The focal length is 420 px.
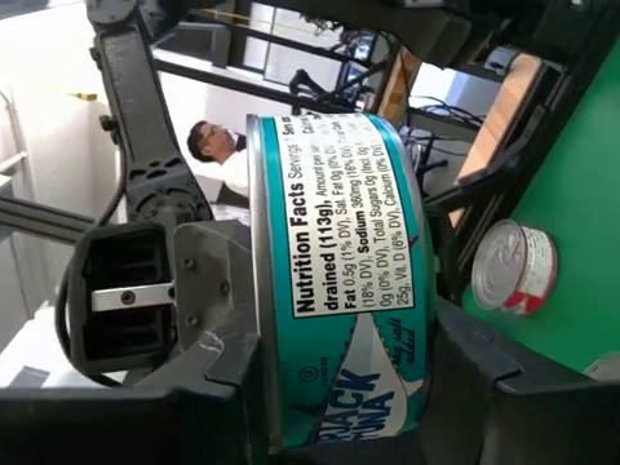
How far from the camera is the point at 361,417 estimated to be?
82mm

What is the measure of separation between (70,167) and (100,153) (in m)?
0.37

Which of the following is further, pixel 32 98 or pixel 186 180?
pixel 32 98

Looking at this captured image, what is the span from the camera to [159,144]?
0.990 feet

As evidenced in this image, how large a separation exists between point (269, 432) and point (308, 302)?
0.085 feet

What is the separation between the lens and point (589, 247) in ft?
1.06

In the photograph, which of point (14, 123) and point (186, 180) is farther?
point (14, 123)

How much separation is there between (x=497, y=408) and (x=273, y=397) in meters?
0.04

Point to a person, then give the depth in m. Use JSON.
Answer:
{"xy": [207, 140], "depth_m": 2.185}

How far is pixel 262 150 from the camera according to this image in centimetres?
8.7

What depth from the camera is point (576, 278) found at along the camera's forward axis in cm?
32.8

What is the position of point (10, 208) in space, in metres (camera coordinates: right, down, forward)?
(-0.366, -0.029, 0.506)

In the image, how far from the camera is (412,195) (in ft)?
0.27

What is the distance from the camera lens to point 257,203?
8.1cm

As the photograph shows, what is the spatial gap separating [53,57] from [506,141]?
2.88 metres

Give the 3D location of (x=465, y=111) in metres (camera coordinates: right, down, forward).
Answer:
(0.545, -0.424, 1.467)

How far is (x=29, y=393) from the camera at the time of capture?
1.36 inches

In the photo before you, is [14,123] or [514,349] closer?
[514,349]
